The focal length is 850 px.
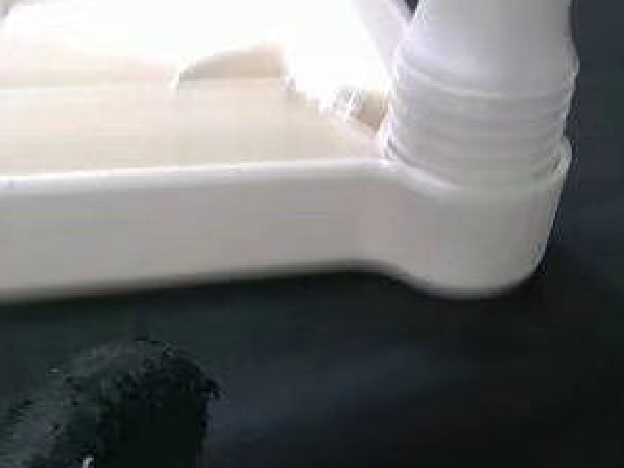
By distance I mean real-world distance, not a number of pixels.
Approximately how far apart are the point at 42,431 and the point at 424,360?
0.159 metres

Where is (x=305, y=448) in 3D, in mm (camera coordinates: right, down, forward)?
(-1, 52, 203)

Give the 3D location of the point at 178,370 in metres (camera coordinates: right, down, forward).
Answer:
(-0.014, 0.015, 0.094)

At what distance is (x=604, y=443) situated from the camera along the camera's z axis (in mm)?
231

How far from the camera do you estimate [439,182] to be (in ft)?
0.724

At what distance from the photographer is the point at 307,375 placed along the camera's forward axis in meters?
0.216

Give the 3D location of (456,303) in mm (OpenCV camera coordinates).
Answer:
(41, 20, 237)

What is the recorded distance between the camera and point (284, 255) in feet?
0.771

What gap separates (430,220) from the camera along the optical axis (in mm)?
225

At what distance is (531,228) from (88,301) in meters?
0.121

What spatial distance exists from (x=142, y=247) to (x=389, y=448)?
8.2cm

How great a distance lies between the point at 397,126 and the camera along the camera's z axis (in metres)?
0.225

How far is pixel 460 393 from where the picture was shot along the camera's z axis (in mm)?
217

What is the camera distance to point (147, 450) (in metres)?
0.084

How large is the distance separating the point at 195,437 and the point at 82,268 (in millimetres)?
139

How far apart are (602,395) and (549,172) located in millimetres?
62

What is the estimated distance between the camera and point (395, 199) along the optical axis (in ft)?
0.739
